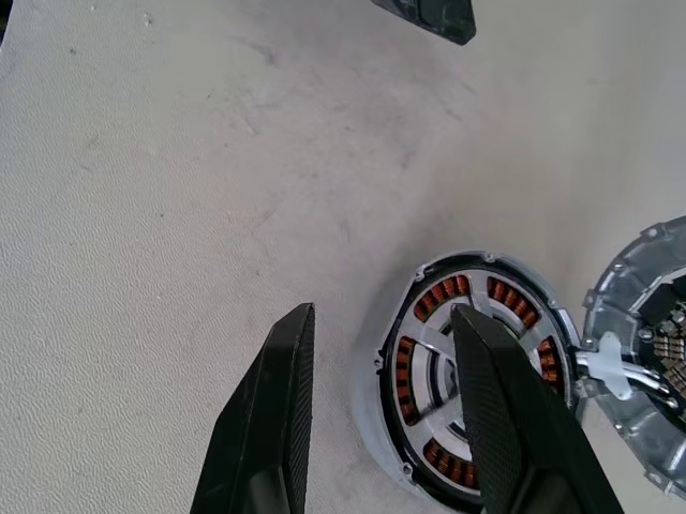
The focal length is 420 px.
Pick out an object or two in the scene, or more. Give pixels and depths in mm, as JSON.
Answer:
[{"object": "spoked rotor", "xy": [431, 336], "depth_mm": 150}]

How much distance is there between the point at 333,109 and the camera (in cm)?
19.1

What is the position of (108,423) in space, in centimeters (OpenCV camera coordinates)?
(-7.1, 5.2, 13.1)

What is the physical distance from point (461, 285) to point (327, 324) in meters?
0.05

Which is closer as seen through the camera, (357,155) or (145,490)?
(145,490)

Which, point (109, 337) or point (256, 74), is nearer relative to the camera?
point (109, 337)

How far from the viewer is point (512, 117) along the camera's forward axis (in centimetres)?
23.8

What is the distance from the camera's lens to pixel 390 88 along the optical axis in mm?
207

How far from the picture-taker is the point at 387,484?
0.16m

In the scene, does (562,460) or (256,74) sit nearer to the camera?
(562,460)

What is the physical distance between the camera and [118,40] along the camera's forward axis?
16.2 centimetres

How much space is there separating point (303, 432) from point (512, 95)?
0.23m

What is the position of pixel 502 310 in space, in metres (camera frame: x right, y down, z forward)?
(0.061, 0.020, 0.158)

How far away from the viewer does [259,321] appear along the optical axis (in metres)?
0.16

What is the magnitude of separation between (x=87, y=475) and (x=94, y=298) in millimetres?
54

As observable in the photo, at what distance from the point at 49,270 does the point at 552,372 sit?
6.94 inches

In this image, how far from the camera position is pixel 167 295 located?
0.15 metres

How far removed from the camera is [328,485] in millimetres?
150
